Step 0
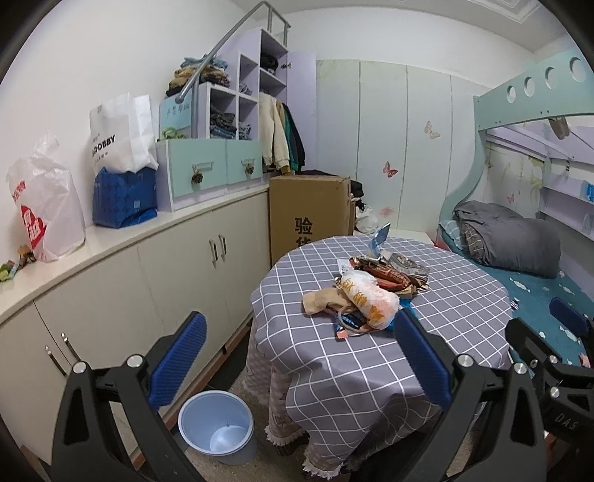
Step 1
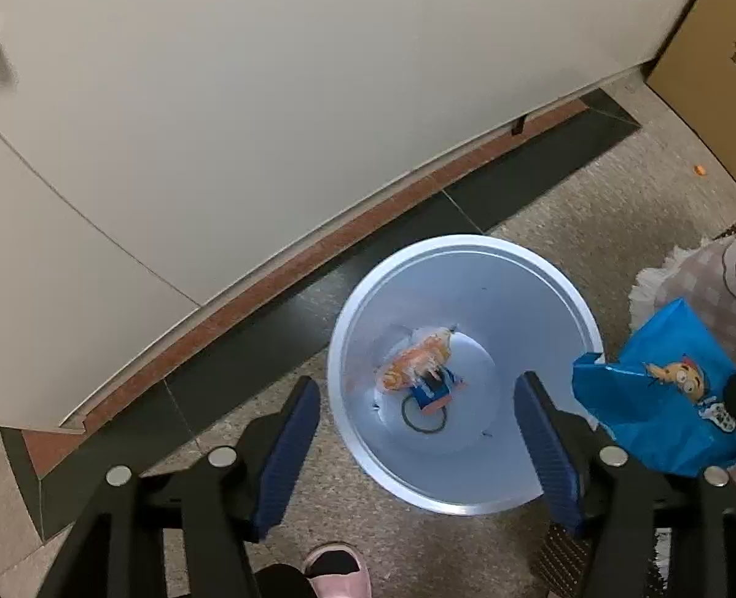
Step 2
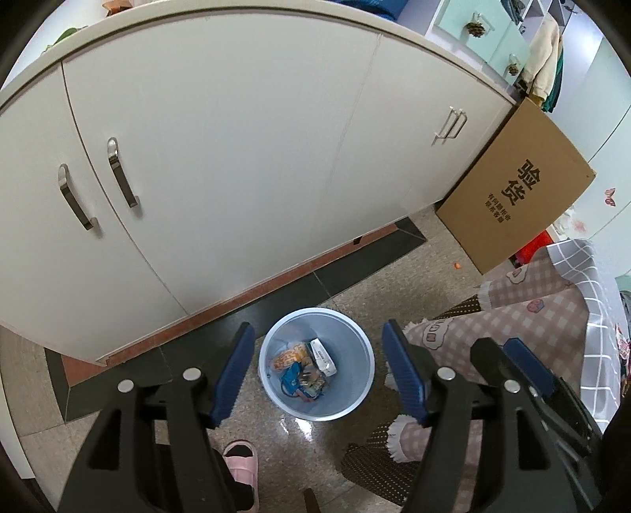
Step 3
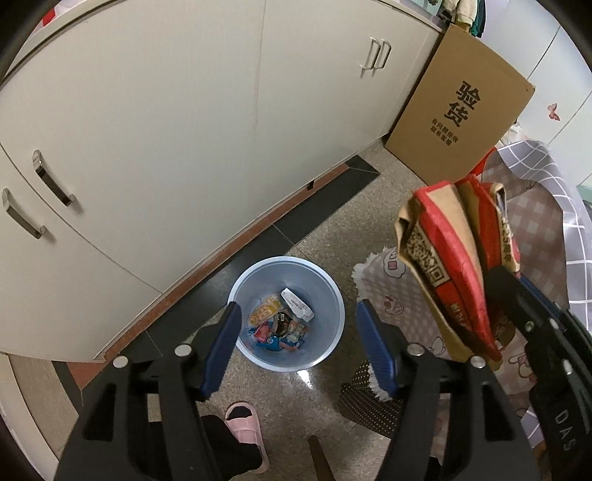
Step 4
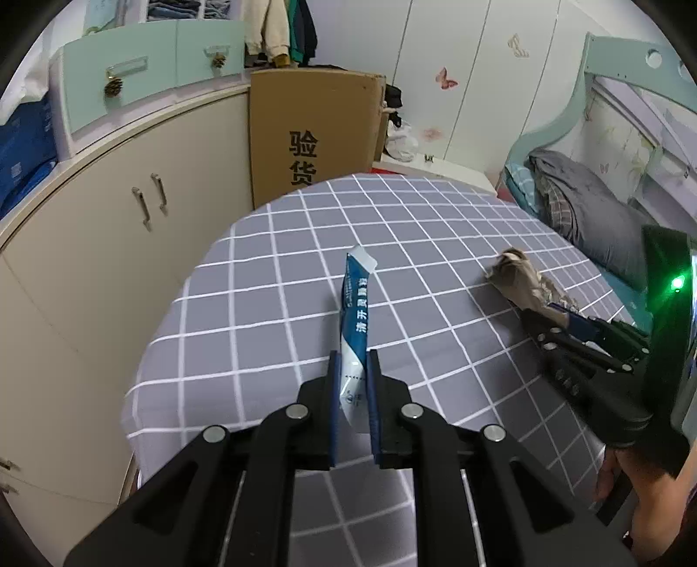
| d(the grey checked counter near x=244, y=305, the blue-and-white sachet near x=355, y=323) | 0.10 m |
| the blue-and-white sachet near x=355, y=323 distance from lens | 0.13 m |
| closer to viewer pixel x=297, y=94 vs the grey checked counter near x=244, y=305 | the grey checked counter near x=244, y=305 |
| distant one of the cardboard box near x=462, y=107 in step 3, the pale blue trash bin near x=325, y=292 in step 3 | the cardboard box |
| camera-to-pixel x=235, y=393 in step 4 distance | 0.14 m |
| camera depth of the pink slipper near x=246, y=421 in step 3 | 0.50 m |
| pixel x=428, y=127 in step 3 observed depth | 0.85 m |
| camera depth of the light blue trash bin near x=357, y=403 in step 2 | 0.44 m |
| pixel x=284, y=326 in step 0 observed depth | 0.34 m |
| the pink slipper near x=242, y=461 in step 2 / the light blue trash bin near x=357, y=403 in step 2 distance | 0.38 m |
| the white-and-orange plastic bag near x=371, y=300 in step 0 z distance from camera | 0.31 m |
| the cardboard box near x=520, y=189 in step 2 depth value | 0.74 m |
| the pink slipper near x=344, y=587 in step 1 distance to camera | 0.41 m |
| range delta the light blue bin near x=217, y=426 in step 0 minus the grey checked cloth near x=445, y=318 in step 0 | 0.31 m |
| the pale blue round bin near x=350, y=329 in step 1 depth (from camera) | 0.33 m |
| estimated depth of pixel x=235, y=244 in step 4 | 0.22 m |
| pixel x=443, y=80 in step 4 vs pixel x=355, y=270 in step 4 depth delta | 0.90 m |
